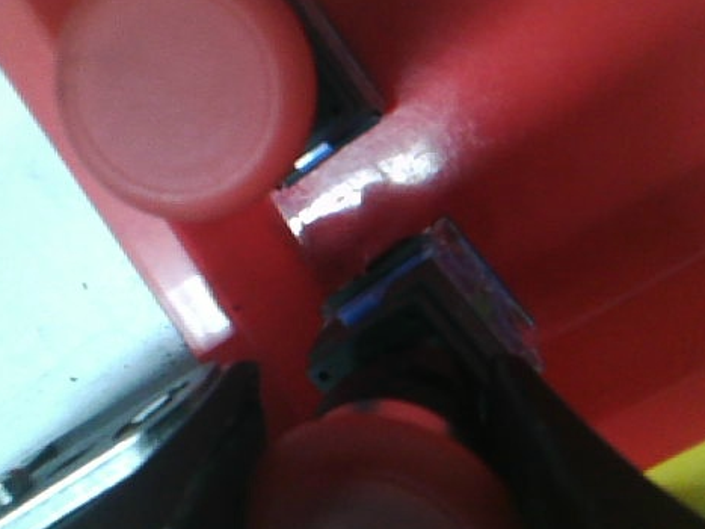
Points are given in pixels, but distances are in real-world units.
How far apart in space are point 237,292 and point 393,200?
0.044m

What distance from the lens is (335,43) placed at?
16.0 centimetres

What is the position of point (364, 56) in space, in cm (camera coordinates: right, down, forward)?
(0.3, -4.9, 17.3)

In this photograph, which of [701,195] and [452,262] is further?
[701,195]

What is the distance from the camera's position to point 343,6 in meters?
0.172

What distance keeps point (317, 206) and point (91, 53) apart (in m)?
0.084

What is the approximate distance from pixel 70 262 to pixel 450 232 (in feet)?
0.337

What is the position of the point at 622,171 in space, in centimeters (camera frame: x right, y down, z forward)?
(6.2, -2.1, 17.0)

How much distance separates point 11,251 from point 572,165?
0.146 m

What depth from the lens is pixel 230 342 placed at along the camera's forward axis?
0.160 metres

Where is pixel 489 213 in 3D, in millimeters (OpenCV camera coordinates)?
(33, -12, 177)

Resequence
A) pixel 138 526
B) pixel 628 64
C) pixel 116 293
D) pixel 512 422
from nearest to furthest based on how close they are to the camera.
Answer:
pixel 138 526 < pixel 512 422 < pixel 628 64 < pixel 116 293

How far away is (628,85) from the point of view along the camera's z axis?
0.544 feet

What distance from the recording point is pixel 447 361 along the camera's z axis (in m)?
0.119

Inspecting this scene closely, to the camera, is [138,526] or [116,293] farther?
[116,293]

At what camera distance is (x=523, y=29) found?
16.7 cm

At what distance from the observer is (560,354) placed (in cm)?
17.5

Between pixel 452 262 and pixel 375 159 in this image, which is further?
pixel 375 159

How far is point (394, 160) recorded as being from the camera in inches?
6.99

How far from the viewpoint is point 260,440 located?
0.105 metres

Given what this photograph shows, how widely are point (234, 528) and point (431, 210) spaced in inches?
4.02

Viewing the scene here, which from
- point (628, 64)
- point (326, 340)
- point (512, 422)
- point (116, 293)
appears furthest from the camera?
point (116, 293)

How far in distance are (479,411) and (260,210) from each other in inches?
3.37
